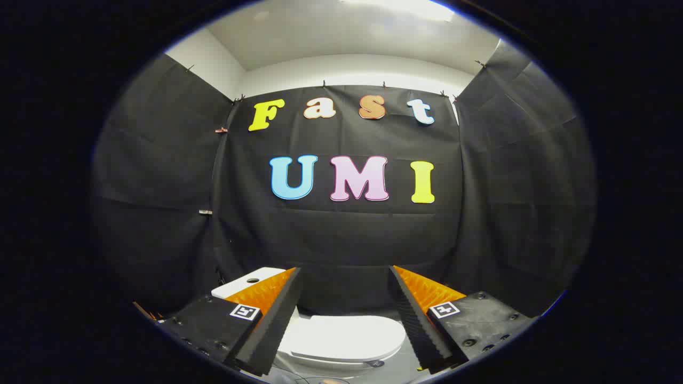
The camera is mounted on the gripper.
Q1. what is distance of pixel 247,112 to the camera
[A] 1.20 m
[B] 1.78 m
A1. [A] 1.20 m

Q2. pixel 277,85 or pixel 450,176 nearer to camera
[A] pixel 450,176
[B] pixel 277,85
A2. [A] pixel 450,176

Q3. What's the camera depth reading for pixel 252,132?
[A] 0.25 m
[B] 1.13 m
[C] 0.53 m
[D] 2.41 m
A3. [B] 1.13 m

